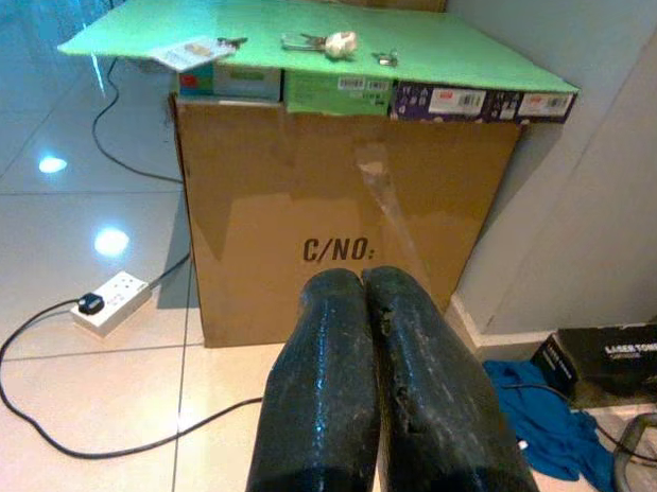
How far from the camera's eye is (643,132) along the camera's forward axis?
1.839 ft

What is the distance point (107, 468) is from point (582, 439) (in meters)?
0.811

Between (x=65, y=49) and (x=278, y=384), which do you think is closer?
(x=278, y=384)

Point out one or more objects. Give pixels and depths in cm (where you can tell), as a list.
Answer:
- green board (435, 47)
- cardboard box (340, 244): 72.9 cm
- keys (313, 39): 57.8 cm

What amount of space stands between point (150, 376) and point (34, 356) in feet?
0.722

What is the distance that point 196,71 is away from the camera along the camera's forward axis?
48.8cm

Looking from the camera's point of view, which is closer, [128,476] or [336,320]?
[336,320]

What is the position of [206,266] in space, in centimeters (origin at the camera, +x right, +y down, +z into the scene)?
(-20.4, 3.5, 71.8)

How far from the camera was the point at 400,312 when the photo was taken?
0.073 m

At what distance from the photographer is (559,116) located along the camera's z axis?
58.7 cm

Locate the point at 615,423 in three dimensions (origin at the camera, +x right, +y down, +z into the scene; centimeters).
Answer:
(56.0, 34.7, 83.4)

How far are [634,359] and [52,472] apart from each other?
1.027 metres

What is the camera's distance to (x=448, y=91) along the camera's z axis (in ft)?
1.725

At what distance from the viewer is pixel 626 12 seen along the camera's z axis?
19.97 inches

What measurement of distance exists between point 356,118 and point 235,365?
52.6 cm

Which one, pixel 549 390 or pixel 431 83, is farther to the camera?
pixel 549 390

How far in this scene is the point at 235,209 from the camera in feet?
2.130

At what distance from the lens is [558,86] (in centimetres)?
56.2
